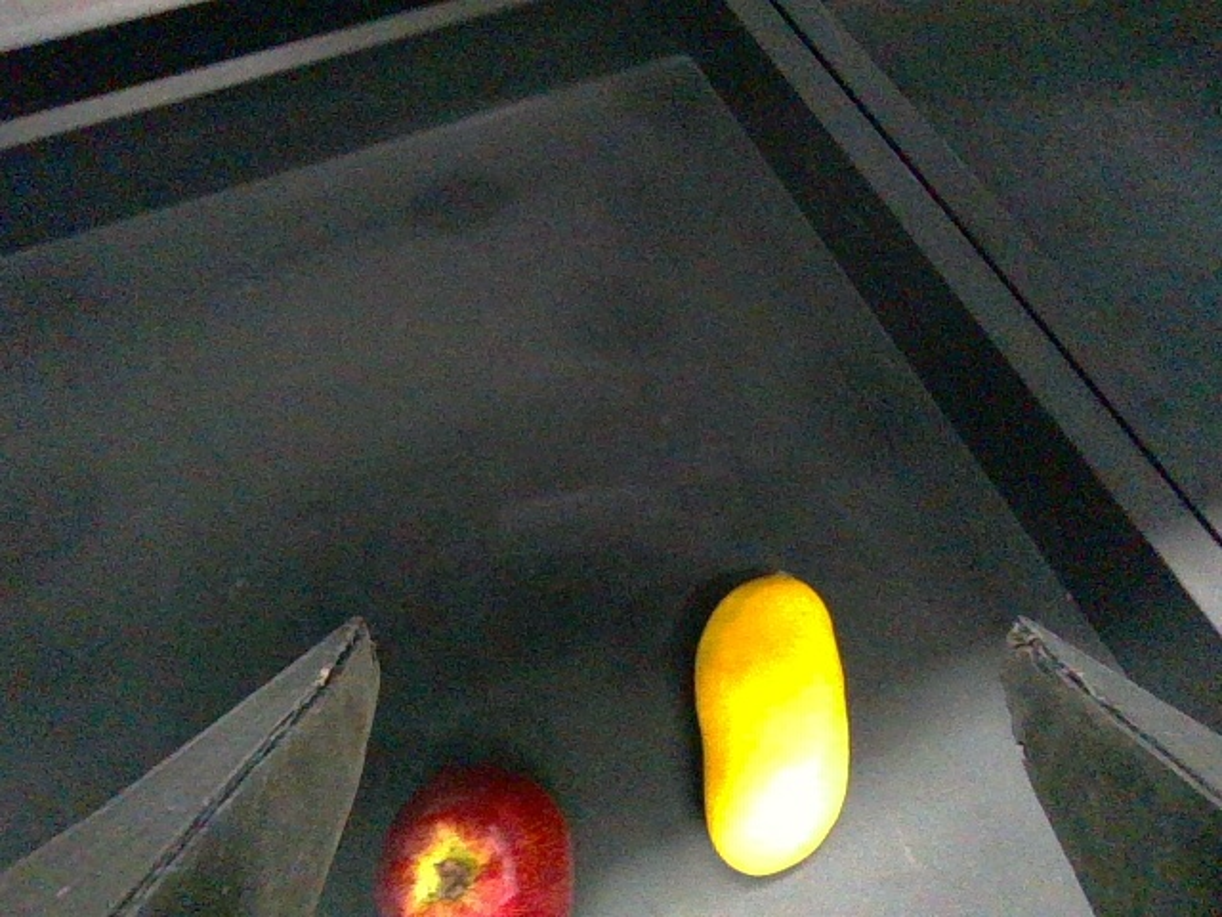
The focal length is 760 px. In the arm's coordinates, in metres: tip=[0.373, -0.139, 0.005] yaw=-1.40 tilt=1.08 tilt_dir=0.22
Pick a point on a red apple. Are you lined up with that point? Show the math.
Red apple: pixel (480, 849)
Where the gripper would land if lowered straight down: (673, 840)
Error right in the picture ≈ -0.069 m
Error up in the picture ≈ -0.009 m
Picture right, in the arm's axes = (cos(yaw), sin(yaw)) = (cos(-1.40), sin(-1.40)) = (0.170, -0.985)
Picture up, in the arm's axes = (-sin(yaw), cos(yaw)) = (0.985, 0.170)
Move = error right · picture right + error up · picture up = -0.069 · (0.170, -0.985) + (-0.009) · (0.985, 0.170) = (-0.021, 0.066) m
New position = tip + move = (0.373, -0.139) + (-0.021, 0.066) = (0.352, -0.073) m
Distance to move = √((-0.021)² + 0.066²) = 0.069 m
Lined up (within 0.02 m)? 0.069 ≥ 0.02, so no
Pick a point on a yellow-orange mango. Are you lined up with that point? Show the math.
Yellow-orange mango: pixel (774, 723)
Where the gripper would land if lowered straight down: (673, 840)
Error right in the picture ≈ 0.040 m
Error up in the picture ≈ 0.039 m
Picture right, in the arm's axes = (cos(yaw), sin(yaw)) = (cos(-1.40), sin(-1.40)) = (0.170, -0.985)
Picture up, in the arm's axes = (-sin(yaw), cos(yaw)) = (0.985, 0.170)
Move = error right · picture right + error up · picture up = 0.040 · (0.170, -0.985) + 0.039 · (0.985, 0.170) = (0.045, -0.033) m
New position = tip + move = (0.373, -0.139) + (0.045, -0.033) = (0.418, -0.172) m
Distance to move = √(0.045² + (-0.033)²) = 0.056 m
Lined up (within 0.02 m)? 0.056 ≥ 0.02, so no
